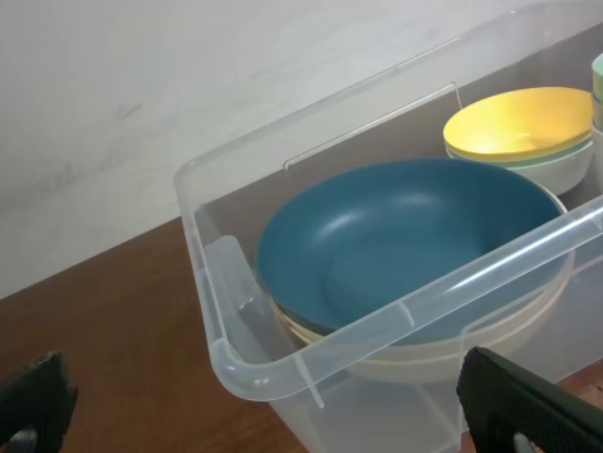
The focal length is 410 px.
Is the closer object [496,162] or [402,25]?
[496,162]

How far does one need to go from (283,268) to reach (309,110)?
0.525 feet

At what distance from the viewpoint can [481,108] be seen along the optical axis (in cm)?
41.8

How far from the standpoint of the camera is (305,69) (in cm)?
59.1

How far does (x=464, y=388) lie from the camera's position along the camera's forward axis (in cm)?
9.7

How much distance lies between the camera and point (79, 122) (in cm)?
52.9

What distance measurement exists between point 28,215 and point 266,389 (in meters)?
0.548

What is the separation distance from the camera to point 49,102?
50.9 centimetres

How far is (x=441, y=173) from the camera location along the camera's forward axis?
0.357 meters

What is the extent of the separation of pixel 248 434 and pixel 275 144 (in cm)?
24.8

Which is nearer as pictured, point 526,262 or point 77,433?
point 526,262

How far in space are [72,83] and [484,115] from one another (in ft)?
1.622

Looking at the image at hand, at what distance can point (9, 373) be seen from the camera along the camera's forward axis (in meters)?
0.420

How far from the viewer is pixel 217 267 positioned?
0.262m

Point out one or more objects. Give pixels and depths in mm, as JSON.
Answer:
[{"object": "blue bowl", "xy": [395, 246], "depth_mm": 350}]

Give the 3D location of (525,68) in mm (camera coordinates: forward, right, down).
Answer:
(440, 232, -164)

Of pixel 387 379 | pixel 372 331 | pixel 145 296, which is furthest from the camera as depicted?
pixel 145 296

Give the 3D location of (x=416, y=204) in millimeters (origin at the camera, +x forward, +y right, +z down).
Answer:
(366, 100, -19)
